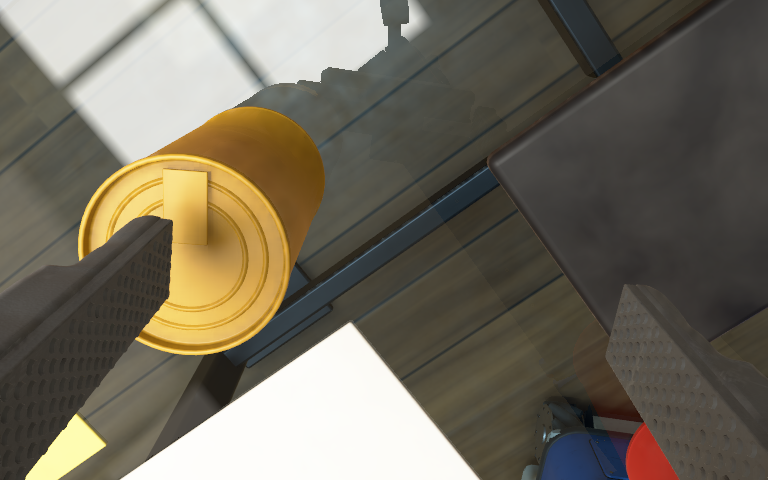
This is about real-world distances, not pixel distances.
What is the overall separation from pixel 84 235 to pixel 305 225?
80 mm

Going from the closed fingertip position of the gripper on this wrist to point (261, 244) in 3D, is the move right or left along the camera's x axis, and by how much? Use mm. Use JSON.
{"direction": "left", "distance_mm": 42}

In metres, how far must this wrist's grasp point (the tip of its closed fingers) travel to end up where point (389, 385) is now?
0.174

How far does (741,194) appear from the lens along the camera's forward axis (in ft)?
1.070

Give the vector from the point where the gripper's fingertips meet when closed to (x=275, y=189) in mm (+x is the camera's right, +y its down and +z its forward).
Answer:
(-39, -31, 31)

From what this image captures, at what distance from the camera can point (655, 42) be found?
0.310 m

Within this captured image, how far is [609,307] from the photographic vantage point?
34.4cm

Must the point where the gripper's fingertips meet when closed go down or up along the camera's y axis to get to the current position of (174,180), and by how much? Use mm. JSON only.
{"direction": "up", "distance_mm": 33}

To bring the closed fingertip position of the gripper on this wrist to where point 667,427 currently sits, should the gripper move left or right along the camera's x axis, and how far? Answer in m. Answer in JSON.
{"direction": "right", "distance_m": 0.062}

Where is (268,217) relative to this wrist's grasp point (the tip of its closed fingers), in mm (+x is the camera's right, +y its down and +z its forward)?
(-40, -22, 20)

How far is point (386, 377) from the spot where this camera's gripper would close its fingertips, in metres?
0.172

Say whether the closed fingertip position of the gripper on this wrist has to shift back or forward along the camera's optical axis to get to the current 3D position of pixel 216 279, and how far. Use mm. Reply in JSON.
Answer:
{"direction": "forward", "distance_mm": 26}

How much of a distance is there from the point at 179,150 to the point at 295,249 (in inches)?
1.98

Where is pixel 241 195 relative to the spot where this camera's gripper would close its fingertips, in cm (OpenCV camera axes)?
(-4.8, -2.8, 1.8)

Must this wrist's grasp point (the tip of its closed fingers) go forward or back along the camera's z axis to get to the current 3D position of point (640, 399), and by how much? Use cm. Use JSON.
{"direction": "back", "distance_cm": 2.5}

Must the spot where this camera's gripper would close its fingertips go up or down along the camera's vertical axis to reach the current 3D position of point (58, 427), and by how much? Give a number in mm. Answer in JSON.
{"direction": "down", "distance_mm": 22}

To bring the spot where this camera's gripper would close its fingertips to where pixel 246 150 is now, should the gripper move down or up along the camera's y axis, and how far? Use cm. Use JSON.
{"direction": "up", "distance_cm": 4.5}

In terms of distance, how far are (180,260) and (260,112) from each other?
0.363 ft

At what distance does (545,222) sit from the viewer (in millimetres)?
331

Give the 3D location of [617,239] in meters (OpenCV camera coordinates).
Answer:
(0.108, 0.000, 0.333)
